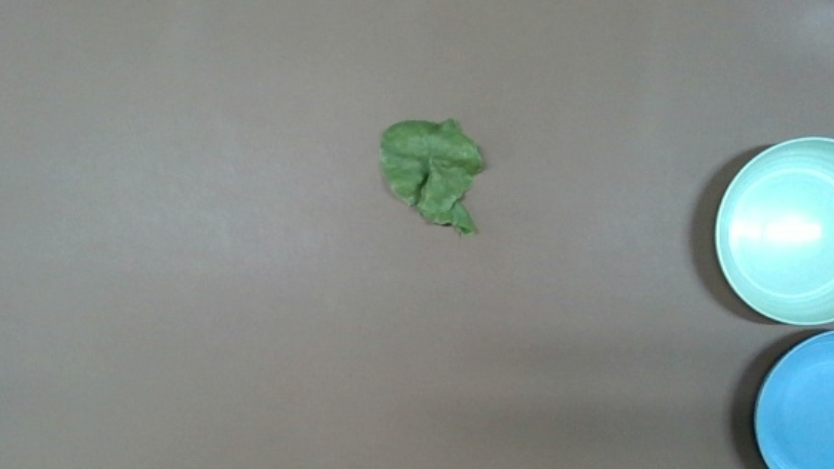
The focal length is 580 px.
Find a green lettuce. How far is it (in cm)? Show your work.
Pixel: (432, 161)
Endpoints: (431, 122), (431, 221)
Size in the image = 221 - 122 = 99 px
Real size: about 10.7 cm
Depth = focal length * real size / size in the image = 580 * 10.7 / 99 = 62.7 cm
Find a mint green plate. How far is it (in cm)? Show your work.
Pixel: (785, 212)
Endpoints: (784, 143), (784, 322)
Size in the image = 322 - 143 = 179 px
Real size: about 19.2 cm
Depth = focal length * real size / size in the image = 580 * 19.2 / 179 = 62.2 cm
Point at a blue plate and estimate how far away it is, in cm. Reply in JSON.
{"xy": [805, 399], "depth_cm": 62.8}
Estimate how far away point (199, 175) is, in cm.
63.7
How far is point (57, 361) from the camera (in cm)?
64.8
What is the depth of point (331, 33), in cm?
62.9
